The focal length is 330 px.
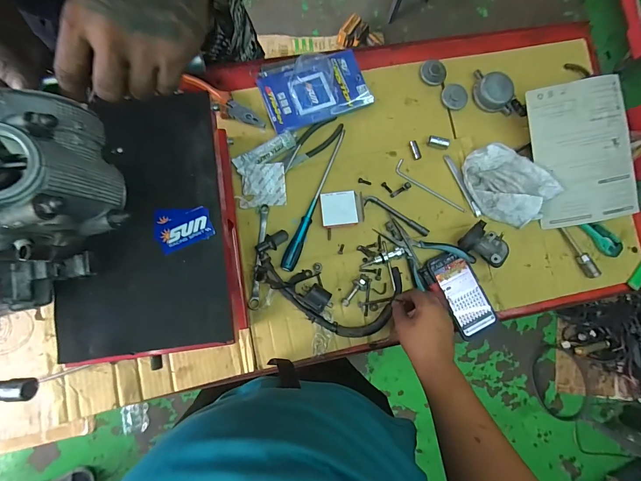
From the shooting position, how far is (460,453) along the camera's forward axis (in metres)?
0.38

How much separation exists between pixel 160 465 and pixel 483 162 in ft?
2.20

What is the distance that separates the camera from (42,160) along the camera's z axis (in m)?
0.23

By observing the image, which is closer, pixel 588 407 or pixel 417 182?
pixel 417 182

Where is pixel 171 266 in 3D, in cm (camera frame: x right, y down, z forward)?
(-20.3, 3.5, 45.1)

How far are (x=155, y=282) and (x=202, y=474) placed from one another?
0.948 feet

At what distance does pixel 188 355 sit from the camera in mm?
585

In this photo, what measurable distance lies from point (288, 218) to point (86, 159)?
38.6 centimetres

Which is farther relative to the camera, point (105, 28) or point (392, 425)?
point (392, 425)

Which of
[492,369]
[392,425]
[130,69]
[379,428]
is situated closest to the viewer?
[130,69]

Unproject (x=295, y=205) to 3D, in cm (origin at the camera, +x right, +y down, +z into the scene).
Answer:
(-4.8, -6.7, 63.5)

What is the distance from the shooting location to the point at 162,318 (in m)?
0.45

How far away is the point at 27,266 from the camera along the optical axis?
0.38 meters

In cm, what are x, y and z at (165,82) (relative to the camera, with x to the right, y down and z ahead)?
(-13.2, -13.4, 28.0)

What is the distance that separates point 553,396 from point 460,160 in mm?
1245

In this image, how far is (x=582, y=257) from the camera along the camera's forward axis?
66.3 cm

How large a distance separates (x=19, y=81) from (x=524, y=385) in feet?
5.52

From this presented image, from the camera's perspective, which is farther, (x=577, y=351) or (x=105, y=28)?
(x=577, y=351)

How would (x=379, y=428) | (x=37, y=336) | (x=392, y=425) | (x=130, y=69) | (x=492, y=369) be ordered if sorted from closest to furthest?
1. (x=130, y=69)
2. (x=379, y=428)
3. (x=392, y=425)
4. (x=37, y=336)
5. (x=492, y=369)

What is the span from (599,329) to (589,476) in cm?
57.6

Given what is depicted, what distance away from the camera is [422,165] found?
66.5cm

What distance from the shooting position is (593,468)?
1.31 metres

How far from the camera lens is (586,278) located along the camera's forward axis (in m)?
0.66
